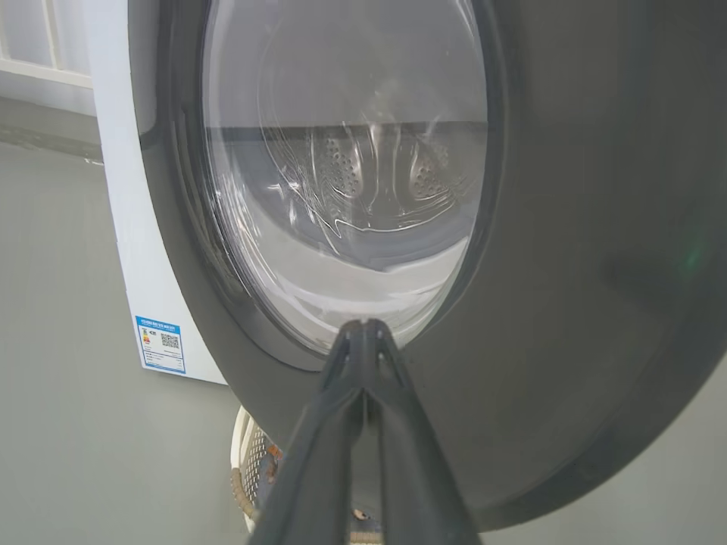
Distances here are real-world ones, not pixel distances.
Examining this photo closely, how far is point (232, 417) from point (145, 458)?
0.122 meters

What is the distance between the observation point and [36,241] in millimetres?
830

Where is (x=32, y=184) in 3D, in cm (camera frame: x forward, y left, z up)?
(102.7, 90.4, 24.1)

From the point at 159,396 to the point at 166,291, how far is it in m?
0.192

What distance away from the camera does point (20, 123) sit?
3.609ft

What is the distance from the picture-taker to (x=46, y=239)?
0.843m

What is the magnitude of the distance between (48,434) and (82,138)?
0.983 m

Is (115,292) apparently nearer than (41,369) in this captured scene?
No

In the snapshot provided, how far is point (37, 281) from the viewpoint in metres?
0.731

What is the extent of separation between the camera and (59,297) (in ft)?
2.335

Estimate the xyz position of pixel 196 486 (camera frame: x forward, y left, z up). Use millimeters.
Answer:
(501, 217, -280)

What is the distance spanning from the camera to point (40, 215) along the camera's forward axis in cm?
91.4

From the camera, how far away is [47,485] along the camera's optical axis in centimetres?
46.4

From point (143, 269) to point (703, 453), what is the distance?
105.3 centimetres

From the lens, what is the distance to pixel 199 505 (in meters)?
0.484

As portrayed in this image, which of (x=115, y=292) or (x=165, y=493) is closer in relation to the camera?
(x=165, y=493)

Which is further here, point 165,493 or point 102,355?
point 102,355

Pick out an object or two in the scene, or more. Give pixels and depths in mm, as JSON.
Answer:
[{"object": "basket", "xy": [247, 468], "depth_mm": 430}]
